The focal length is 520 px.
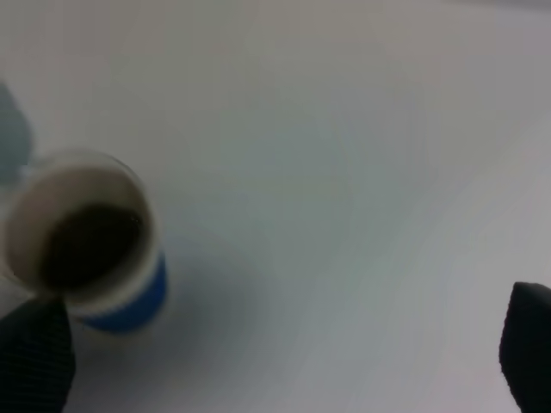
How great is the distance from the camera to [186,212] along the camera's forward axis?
13.61 inches

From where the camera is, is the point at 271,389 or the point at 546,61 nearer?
the point at 271,389

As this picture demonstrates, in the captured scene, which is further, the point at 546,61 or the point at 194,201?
the point at 546,61

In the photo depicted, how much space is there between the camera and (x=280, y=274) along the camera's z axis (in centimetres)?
32.6

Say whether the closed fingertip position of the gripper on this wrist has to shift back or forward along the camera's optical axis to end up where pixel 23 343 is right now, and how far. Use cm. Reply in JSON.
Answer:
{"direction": "back", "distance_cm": 2.2}

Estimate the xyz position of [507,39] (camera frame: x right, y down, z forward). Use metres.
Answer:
(0.194, -0.142, 0.435)

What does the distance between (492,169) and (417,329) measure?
0.135 m

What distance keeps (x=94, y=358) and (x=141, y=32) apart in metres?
0.262

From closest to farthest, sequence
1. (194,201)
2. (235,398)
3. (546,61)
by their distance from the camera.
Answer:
(235,398) < (194,201) < (546,61)

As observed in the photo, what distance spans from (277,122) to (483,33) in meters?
0.197

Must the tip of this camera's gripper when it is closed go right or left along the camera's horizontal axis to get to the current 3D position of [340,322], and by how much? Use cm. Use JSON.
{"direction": "right", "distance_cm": 3.6}

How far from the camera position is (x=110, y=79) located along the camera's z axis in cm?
40.1

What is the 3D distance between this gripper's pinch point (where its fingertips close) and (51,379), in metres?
0.052

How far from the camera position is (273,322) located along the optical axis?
0.311 metres

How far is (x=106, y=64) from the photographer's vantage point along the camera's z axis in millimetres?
407

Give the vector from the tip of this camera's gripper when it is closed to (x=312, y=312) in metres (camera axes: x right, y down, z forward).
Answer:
(0.019, 0.032, 0.194)

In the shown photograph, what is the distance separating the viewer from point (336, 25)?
1.434 ft

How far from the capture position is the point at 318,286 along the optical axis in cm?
32.3

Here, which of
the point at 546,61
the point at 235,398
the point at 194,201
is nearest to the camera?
the point at 235,398

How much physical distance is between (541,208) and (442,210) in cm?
6.7

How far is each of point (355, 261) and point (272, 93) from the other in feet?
0.492

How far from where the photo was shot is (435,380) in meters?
0.296

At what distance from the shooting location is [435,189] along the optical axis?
0.360 m

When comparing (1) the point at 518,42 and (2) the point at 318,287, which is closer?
(2) the point at 318,287

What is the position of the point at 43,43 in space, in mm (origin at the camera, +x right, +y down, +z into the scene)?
(-181, -131, 412)

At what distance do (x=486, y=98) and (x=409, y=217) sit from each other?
5.03 inches

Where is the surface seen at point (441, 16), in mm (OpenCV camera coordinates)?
(143, -164, 446)
